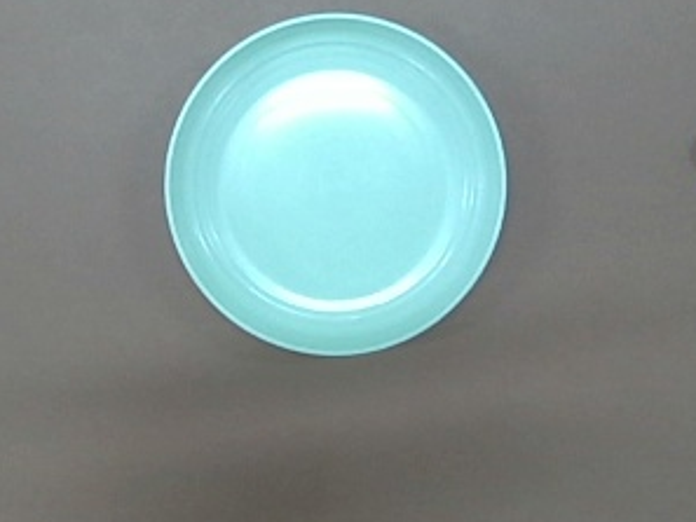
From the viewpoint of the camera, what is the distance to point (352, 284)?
553 mm

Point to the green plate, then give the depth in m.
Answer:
(336, 183), 0.547 m

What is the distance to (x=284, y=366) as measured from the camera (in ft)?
1.852

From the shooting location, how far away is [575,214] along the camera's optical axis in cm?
56.0

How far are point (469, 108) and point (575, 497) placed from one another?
256 mm

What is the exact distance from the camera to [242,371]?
56.4 centimetres

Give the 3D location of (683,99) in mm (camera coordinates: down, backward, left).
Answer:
(-97, -554, -200)

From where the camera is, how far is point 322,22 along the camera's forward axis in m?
0.518

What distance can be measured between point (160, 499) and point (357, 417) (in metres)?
0.137

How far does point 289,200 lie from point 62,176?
0.139 m

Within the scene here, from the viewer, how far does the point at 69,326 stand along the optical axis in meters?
0.556

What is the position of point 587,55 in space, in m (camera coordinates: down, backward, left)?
(-0.122, -0.549, -0.142)

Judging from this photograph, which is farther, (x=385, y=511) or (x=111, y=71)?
(x=385, y=511)

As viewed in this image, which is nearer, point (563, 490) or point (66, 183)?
point (66, 183)

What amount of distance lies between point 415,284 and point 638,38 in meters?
0.197

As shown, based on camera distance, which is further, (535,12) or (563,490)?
(563,490)

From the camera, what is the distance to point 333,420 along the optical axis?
0.570m

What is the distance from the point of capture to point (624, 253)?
1.852 feet
